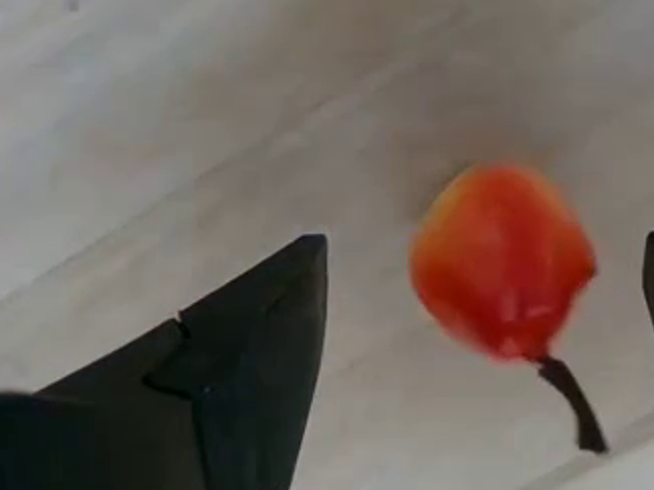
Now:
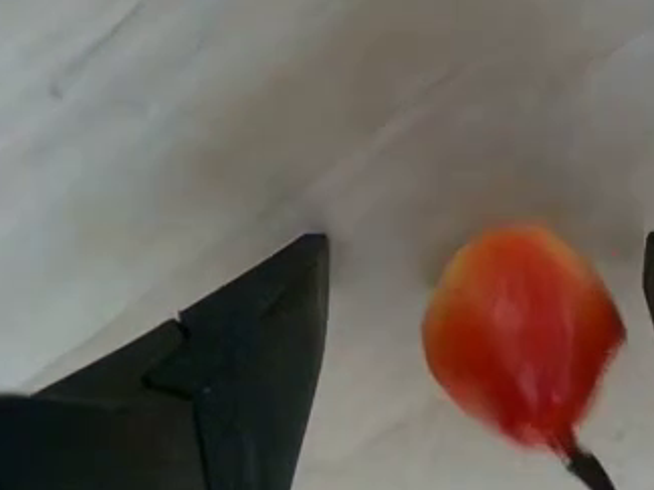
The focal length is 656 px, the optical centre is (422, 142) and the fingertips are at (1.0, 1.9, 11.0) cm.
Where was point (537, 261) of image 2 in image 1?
[520, 201]
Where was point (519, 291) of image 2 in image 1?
[503, 222]
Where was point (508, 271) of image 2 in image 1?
[493, 203]
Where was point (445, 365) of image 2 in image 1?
[431, 288]
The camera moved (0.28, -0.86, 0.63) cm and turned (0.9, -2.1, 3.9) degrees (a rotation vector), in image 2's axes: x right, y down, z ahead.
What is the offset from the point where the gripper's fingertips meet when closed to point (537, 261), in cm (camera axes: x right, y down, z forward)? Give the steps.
Match in image 1: (520, 201)
Lens distortion: small
With the camera's turn undone = (520, 201) rotated by (-0.9, 2.1, -3.9) degrees = (549, 204)
Parallax in y = 204 - 261 = -57 px
Pixels from centre = 204 - 142 = 62 px
Depth = (focal length * move down - pixels from centre * move ahead) / parallax = (656 * (-0.86) - 62 * 0.63) / (-57) = (-564.16 - 39.06) / (-57) = -603.22 / (-57) = 10.6 cm
Right of the camera = (x - centre x) * depth / focal length = (537 - 422) * 10.6 / 656 = 1.9 cm
Down from the camera = (y - centre y) * depth / focal length = (261 - 142) * 10.6 / 656 = 1.9 cm
From the fingertips = (right, down, depth) - fingertips = (1.9, 1.9, 10.6) - (1.0, 1.9, 11.0) = (0.9, 0.0, -0.4) cm
If I closed now, would that point be between the fingertips? yes
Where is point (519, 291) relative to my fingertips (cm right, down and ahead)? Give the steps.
Match in image 1: (503, 222)
Lens distortion: small
With the camera's turn undone = (503, 222) rotated by (-0.9, 2.1, -3.9) degrees = (533, 226)
Parallax in y = 226 - 291 = -65 px
Pixels from centre = 226 - 142 = 84 px
Depth = (focal length * move down - pixels from centre * move ahead) / parallax = (656 * (-0.86) - 84 * 0.63) / (-65) = (-564.16 - 52.92) / (-65) = -617.08 / (-65) = 9.5 cm
Right of the camera = (x - centre x) * depth / focal length = (519 - 422) * 9.5 / 656 = 1.4 cm
Down from the camera = (y - centre y) * depth / focal length = (291 - 142) * 9.5 / 656 = 2.2 cm
From the fingertips = (right, down, depth) - fingertips = (1.4, 2.2, 9.5) - (1.0, 1.9, 11.0) = (0.4, 0.3, -1.5) cm
If I closed now, would that point be between the fingertips? yes
